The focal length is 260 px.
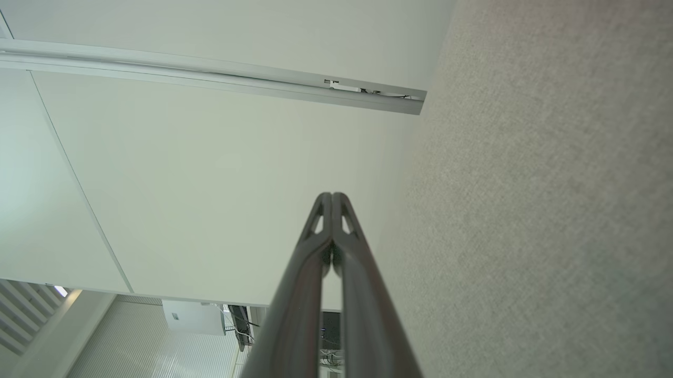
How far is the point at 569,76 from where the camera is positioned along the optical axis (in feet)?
0.454

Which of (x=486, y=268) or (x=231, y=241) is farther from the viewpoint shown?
(x=231, y=241)

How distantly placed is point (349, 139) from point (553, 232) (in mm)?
623

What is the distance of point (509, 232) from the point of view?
0.560 ft

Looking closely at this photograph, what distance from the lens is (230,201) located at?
865 mm

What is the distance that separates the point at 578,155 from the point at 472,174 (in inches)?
3.53

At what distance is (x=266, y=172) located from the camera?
79.9 centimetres

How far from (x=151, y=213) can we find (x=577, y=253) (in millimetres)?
1084

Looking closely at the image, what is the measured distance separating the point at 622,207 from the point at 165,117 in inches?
33.69

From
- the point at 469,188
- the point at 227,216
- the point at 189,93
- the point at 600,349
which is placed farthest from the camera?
the point at 227,216

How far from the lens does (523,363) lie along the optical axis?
0.486ft

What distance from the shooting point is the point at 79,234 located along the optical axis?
936 millimetres

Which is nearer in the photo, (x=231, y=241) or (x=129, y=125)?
(x=129, y=125)

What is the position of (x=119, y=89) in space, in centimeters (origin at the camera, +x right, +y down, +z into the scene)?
(-55.8, -25.0, 64.5)

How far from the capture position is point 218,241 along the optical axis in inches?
38.44

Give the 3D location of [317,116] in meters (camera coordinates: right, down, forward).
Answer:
(-0.048, -0.190, 0.698)

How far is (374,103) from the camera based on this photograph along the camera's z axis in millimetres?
679

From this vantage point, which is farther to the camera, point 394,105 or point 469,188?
point 394,105

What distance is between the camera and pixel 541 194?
0.488 feet

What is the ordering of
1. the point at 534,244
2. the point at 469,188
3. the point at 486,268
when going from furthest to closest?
the point at 469,188 > the point at 486,268 > the point at 534,244

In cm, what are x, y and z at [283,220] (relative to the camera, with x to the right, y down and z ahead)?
(-18.6, 12.3, 91.6)

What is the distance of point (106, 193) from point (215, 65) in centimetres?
60.6

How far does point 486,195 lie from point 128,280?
1432 mm
